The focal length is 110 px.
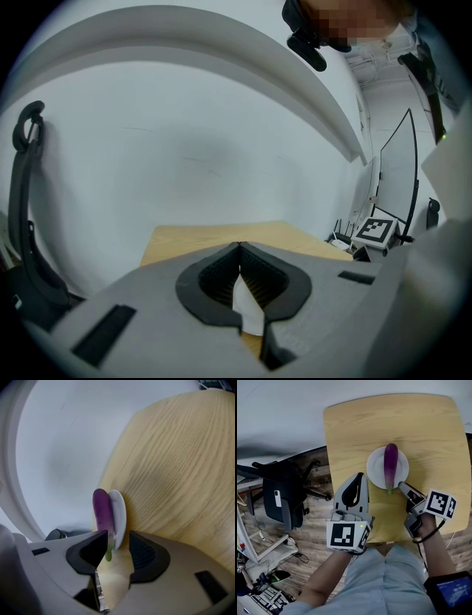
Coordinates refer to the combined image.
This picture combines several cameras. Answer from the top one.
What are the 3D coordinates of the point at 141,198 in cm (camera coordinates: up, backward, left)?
(-3.2, -30.7, 32.0)

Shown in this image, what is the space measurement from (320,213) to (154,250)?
3.649ft

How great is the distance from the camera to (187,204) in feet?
1.24

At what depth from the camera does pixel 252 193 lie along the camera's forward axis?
0.48 meters

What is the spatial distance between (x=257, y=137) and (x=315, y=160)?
49.9cm

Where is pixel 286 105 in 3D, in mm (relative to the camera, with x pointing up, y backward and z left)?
(444, -487, -268)

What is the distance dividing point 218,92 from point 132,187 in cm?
46.3

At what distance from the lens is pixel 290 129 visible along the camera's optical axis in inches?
20.56

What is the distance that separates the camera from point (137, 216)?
1.010 feet

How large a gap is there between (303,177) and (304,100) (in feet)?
1.67

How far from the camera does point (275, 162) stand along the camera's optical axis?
0.51 m

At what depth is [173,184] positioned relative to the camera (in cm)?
34.7

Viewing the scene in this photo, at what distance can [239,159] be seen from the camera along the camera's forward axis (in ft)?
1.42

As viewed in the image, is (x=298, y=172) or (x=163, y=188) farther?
(x=298, y=172)

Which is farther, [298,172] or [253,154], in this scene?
[298,172]

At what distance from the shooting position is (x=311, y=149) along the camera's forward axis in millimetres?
624

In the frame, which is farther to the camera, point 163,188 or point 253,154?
point 253,154
